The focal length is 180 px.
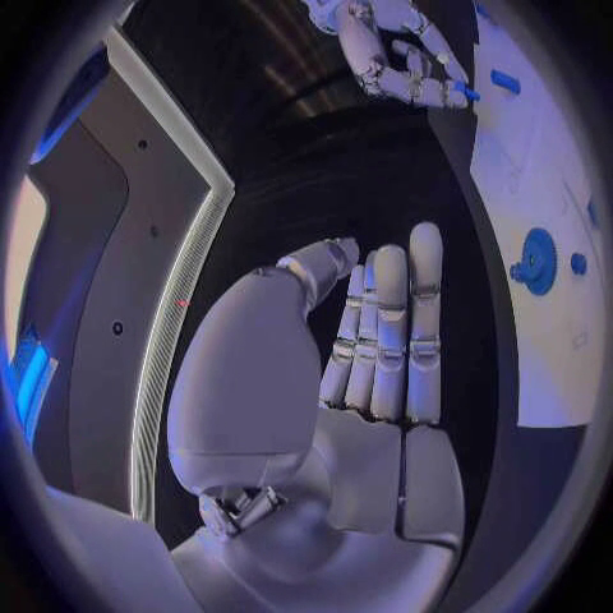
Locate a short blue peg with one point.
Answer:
(464,90)

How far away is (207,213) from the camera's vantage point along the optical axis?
4.513 feet

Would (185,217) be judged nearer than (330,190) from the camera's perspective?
No

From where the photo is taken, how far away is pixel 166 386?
101.2cm

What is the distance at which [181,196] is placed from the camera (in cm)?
119.9

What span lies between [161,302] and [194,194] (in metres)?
0.859

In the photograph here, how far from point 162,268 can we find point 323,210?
127.8 cm

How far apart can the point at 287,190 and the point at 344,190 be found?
0.423 m

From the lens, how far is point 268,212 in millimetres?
1074

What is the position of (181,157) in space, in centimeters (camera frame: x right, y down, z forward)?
(-121.8, -115.5, 115.7)

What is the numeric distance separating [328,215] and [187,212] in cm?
131.8

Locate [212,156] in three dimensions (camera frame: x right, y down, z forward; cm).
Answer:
(-101.8, -128.5, 140.4)

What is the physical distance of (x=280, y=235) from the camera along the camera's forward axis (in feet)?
3.094

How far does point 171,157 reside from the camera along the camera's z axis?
107.4 centimetres

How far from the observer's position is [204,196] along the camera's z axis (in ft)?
4.531

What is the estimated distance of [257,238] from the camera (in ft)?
3.443
